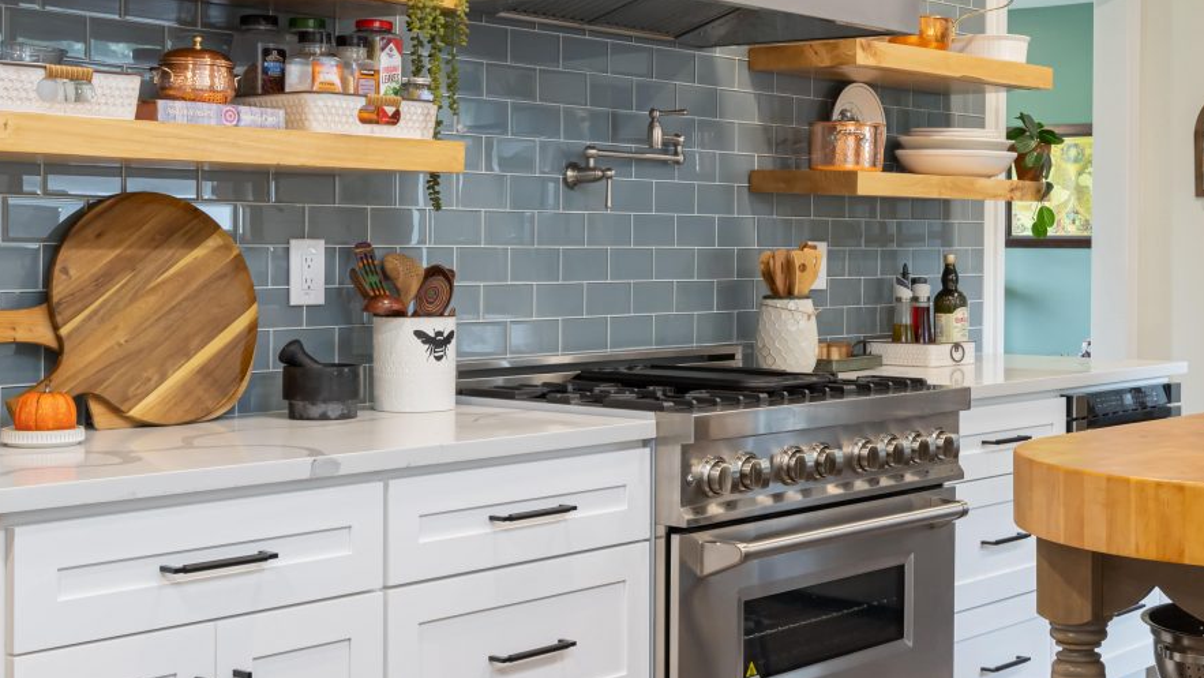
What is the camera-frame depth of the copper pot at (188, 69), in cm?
301.7
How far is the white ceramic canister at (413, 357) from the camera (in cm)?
333.4
